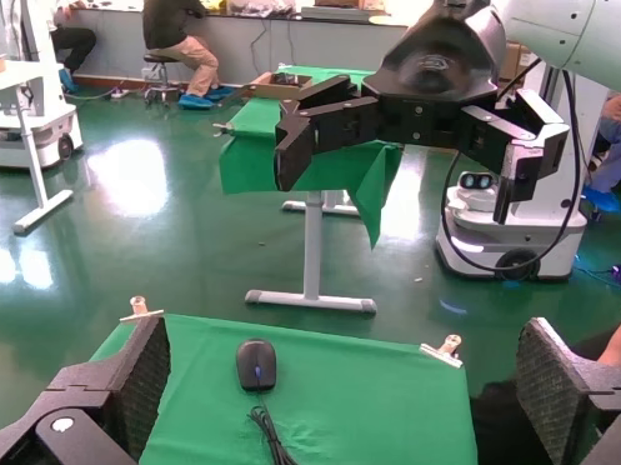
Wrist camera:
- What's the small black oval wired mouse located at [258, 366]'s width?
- 5.9cm
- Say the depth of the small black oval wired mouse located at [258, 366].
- 80.1cm
